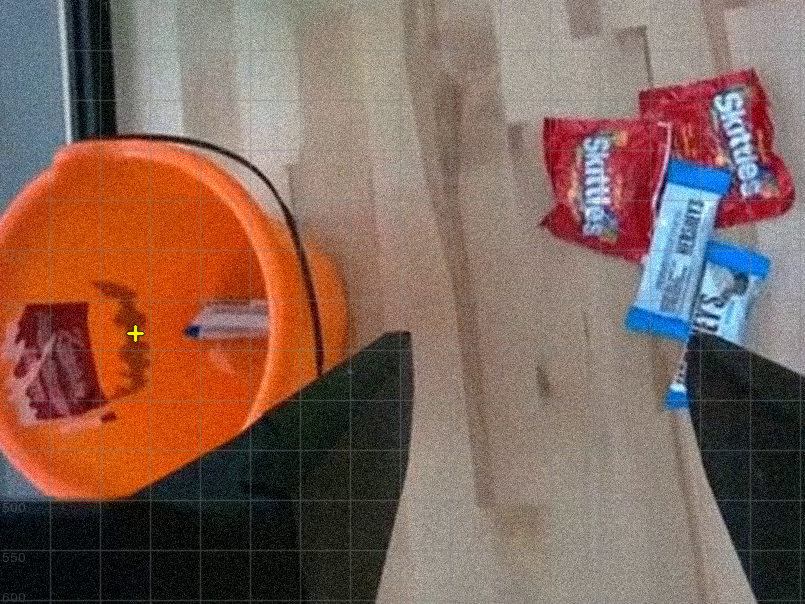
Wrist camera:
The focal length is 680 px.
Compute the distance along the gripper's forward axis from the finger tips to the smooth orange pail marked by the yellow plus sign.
256 mm.
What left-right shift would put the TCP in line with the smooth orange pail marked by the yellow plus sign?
221 mm left.
